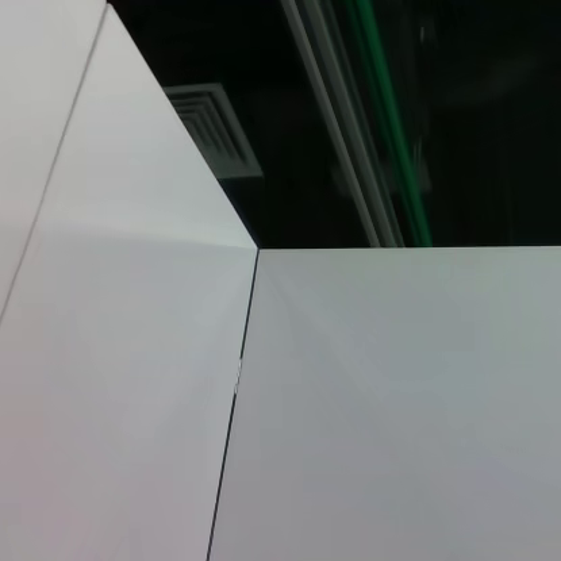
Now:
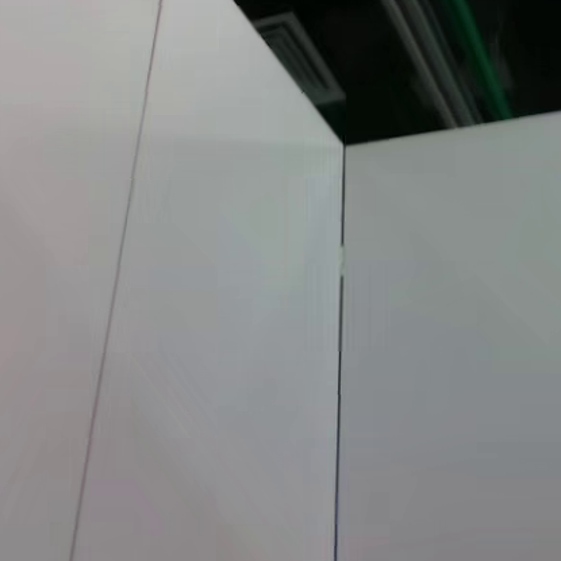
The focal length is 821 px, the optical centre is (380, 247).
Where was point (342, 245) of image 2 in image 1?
[241, 358]
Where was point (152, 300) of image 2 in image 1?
[10, 429]
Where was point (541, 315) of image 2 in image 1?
[445, 463]
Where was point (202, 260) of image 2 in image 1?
[79, 378]
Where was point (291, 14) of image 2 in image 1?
[219, 85]
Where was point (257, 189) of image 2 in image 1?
[157, 295]
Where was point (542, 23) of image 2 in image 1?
[465, 133]
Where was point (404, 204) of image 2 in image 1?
[314, 320]
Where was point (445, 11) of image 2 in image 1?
[373, 108]
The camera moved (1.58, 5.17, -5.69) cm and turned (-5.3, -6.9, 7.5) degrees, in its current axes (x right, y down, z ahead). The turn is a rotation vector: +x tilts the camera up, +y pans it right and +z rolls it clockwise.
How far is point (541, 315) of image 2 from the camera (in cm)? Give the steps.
In image 1: (445, 463)
Lens distortion: small
Corrected for the turn = (445, 463) rotated by (5.3, 6.9, -7.5) degrees = (566, 370)
Parallax in y = 370 - 315 = 55 px
Pixels from centre = 370 - 247 = 123 px
Depth = (focal length * move down - pixels from centre * move ahead) / parallax = (821 * 5.17 - 123 * (-5.69)) / 55 = (4244.57 - (-699.87)) / 55 = 4944.44 / 55 = 89.9 cm
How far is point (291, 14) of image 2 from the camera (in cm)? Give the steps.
In image 1: (219, 85)
Lens distortion: small
Corrected for the turn = (219, 85) rotated by (5.3, 6.9, -7.5) degrees = (293, 24)
Parallax in y = 24 - 14 = 10 px
Pixels from centre = 24 - 247 = -223 px
Depth = (focal length * move down - pixels from centre * move ahead) / parallax = (821 * 5.17 - (-223) * (-5.69)) / 10 = (4244.57 - 1268.87) / 10 = 2975.7 / 10 = 297.6 cm
